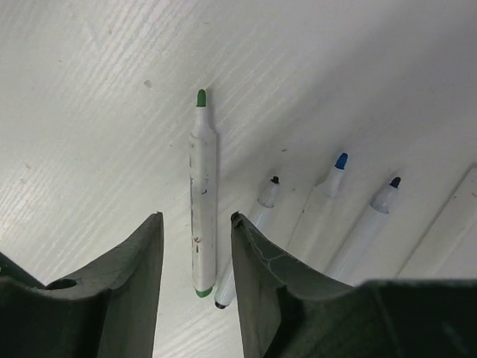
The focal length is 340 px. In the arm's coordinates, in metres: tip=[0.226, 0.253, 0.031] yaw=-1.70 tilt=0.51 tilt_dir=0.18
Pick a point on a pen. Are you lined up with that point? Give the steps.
Pen: pixel (202, 142)
Spot straight below the gripper: (204, 198)
Offset right in the picture ≈ -0.002 m
Offset up in the picture ≈ 0.028 m
Picture right, in the arm's axes = (cos(yaw), sin(yaw)) = (cos(-1.70), sin(-1.70)) = (-0.129, -0.992)
Picture up, in the arm's axes = (-sin(yaw), cos(yaw)) = (0.992, -0.129)
Move = offset right × picture right + offset up × picture up = -0.002 × (-0.129, -0.992) + 0.028 × (0.992, -0.129) = (0.028, -0.002) m
Target = tip + move = (0.226, 0.253) + (0.028, -0.002) = (0.254, 0.251) m
Distance to move = √(0.028² + (-0.002)²) = 0.028 m
Lined up (within 0.02 m)? 0.028 ≥ 0.02, so no
